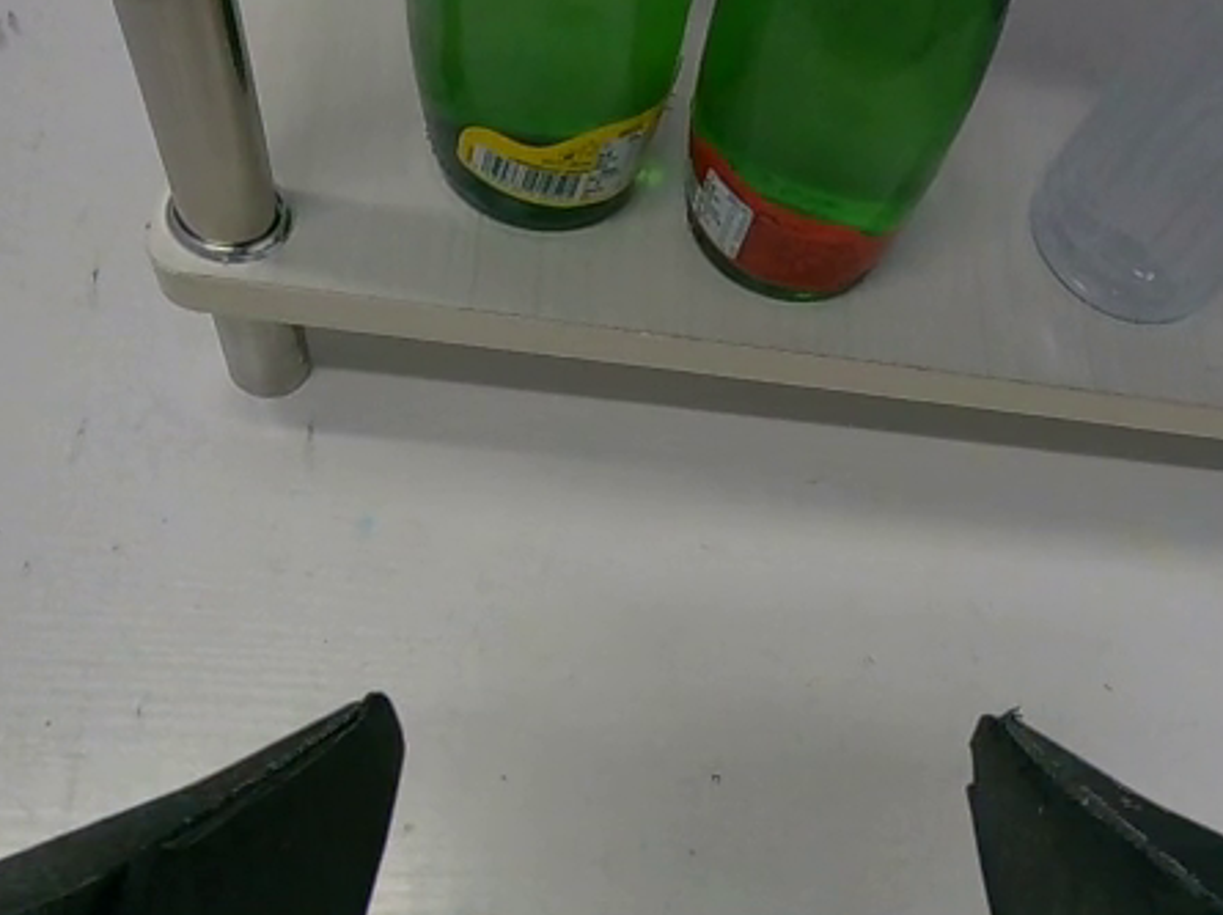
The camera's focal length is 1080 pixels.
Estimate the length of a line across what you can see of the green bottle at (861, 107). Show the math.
Actual size ≈ 6.4 cm
Edges: (705, 63), (953, 134)
Size in the image = √((953 - 705)² + (134 - 63)²) = 258 px
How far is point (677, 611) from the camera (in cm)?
33.7
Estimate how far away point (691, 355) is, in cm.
30.5
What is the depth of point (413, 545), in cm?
32.6
